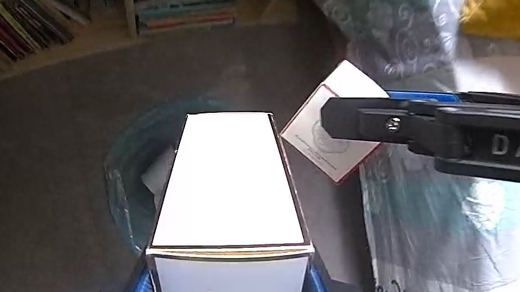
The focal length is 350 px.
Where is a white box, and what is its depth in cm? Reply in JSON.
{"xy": [230, 251], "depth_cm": 9.8}
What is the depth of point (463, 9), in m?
0.35
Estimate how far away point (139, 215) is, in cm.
52.9
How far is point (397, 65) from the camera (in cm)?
49.7
